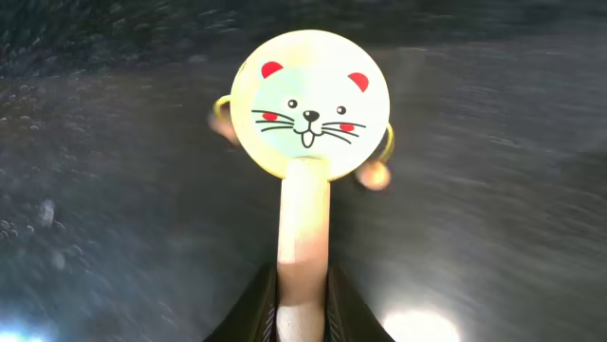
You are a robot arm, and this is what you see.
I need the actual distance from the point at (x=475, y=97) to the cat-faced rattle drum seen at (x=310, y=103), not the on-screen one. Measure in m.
approximately 0.096 m

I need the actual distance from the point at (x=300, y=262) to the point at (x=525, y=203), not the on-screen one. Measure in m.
approximately 0.115 m

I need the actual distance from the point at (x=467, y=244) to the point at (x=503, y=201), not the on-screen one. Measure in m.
approximately 0.026 m

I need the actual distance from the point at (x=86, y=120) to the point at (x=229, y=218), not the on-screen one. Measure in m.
approximately 0.093 m

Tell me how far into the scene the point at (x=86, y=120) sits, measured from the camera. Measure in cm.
approximately 16.0 cm

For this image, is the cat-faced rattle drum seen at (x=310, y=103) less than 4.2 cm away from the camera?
no

